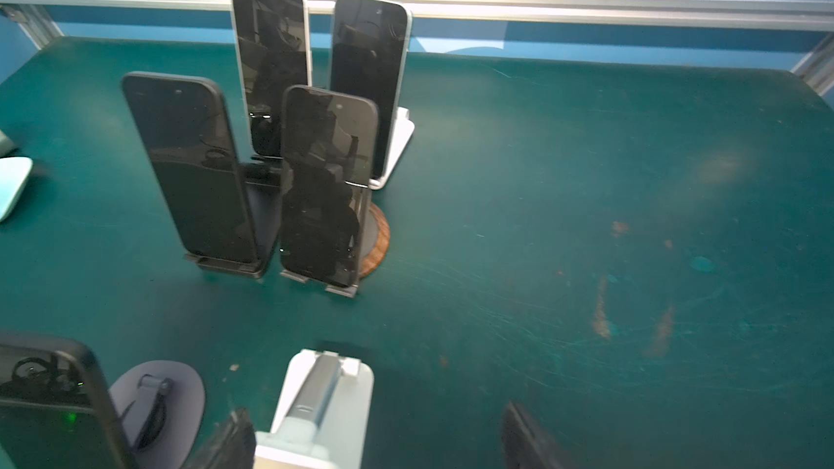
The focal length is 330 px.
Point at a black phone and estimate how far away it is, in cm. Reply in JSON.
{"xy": [369, 22], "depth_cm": 27.6}
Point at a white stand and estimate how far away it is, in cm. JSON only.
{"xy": [404, 126], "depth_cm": 40.3}
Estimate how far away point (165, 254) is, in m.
0.328
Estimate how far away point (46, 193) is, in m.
0.375
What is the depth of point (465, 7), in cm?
42.0
